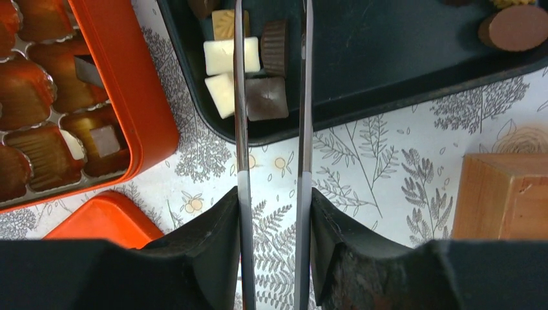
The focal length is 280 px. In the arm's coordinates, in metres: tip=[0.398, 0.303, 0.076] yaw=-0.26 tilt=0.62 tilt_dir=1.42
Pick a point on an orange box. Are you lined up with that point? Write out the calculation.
Orange box: pixel (125, 90)
Spot straight below the gripper: (283, 159)
Offset right in the picture ≈ -0.091 m
Offset up in the picture ≈ 0.053 m
Picture right, in the arm's axes = (cos(yaw), sin(yaw)) = (cos(-0.26), sin(-0.26)) = (0.966, -0.257)
Picture up, in the arm's axes = (-sin(yaw), cos(yaw)) = (0.257, 0.966)
Move = offset right × picture right + offset up × picture up = -0.091 × (0.966, -0.257) + 0.053 × (0.257, 0.966) = (-0.074, 0.075) m
New position = tip + move = (0.398, 0.303) + (-0.074, 0.075) = (0.324, 0.378) m
Length of the move = √((-0.074)² + 0.075²) = 0.105 m
Lined up (within 0.02 m)? 0.105 ≥ 0.02, so no
